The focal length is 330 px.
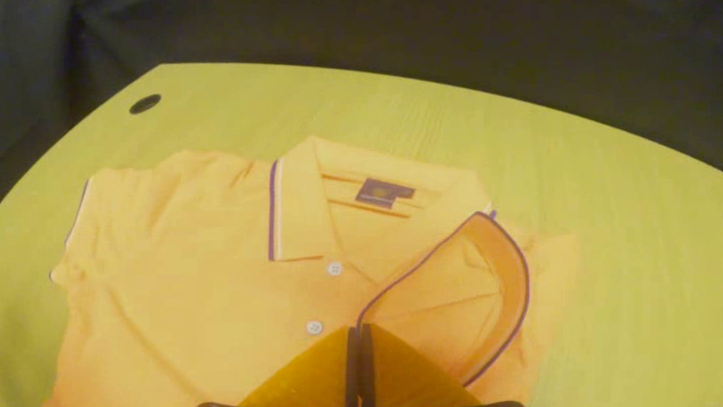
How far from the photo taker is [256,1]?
341 mm

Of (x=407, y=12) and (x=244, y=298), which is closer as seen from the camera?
(x=244, y=298)

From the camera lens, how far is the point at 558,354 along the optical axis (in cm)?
15.0

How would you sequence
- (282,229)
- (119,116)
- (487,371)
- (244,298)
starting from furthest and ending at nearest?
(119,116) > (282,229) > (244,298) > (487,371)

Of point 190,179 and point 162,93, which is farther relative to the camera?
point 162,93

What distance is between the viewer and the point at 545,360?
14.9 cm

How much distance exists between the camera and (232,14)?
0.367 meters

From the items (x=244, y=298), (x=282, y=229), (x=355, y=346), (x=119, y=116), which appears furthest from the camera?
(x=119, y=116)

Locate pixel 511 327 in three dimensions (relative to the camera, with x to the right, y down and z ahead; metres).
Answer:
(0.090, 0.085, 0.162)

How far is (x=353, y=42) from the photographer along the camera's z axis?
0.365 m

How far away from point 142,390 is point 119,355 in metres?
0.033

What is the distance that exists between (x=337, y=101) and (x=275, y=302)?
10.48 inches

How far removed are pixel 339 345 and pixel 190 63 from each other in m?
0.597

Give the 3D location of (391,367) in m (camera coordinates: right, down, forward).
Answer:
(0.011, 0.070, 0.105)

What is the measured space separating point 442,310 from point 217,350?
0.457 ft

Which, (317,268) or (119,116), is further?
(119,116)

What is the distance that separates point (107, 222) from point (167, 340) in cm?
14.3

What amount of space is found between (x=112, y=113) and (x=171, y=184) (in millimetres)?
302

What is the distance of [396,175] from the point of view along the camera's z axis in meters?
0.266

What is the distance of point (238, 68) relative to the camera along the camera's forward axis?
0.439 metres

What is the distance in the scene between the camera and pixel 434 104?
1.132 ft

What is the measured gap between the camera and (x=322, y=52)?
39.4 cm

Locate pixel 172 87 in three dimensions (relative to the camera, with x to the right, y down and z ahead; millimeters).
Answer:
(-307, -212, 420)
